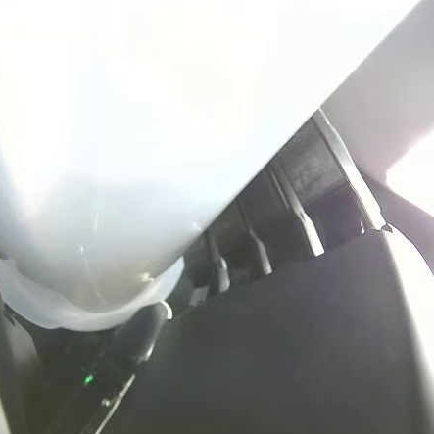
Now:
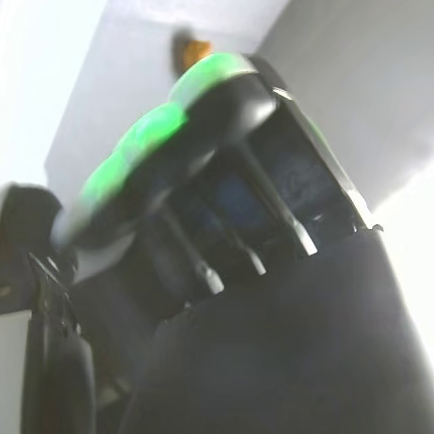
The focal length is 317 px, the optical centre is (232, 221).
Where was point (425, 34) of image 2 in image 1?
out of view
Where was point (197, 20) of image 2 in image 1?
out of view
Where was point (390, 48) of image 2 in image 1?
out of view
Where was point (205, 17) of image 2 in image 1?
out of view
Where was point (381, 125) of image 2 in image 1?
out of view
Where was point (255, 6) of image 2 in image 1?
out of view
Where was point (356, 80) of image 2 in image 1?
out of view
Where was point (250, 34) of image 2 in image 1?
out of view
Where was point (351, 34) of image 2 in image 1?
out of view
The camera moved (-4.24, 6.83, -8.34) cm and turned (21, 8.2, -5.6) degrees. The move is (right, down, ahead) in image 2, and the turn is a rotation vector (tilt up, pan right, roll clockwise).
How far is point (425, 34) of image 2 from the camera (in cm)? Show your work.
Same point in image 1: out of view, so can't triangulate
Depth by eye ≈ 42.4 cm
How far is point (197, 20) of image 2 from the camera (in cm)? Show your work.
Same point in image 1: out of view, so can't triangulate
Depth by eye ≈ 29.2 cm
